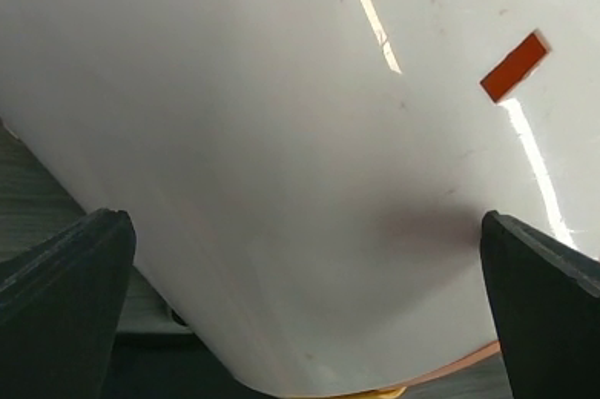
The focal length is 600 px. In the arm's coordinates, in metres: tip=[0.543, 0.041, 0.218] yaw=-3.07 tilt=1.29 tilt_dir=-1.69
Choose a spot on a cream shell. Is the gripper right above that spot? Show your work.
Cream shell: pixel (332, 68)
Going straight down, the gripper lands at: (277, 230)
Gap right in the picture ≈ -0.004 m
Gap up in the picture ≈ 0.034 m
Picture right, in the arm's axes = (cos(yaw), sin(yaw)) = (cos(-3.07), sin(-3.07)) = (-0.997, -0.072)
Picture up, in the arm's axes = (-sin(yaw), cos(yaw)) = (0.072, -0.997)
Move = gap right * picture right + gap up * picture up = -0.004 * (-0.997, -0.072) + 0.034 * (0.072, -0.997) = (0.006, -0.034) m
Target = tip + move = (0.543, 0.041) + (0.006, -0.034) = (0.549, 0.007) m
Length of the move = sqrt(0.006^2 + (-0.034)^2) = 0.035 m
Lined up (within 0.02 m)? 0.035 >= 0.02, so no
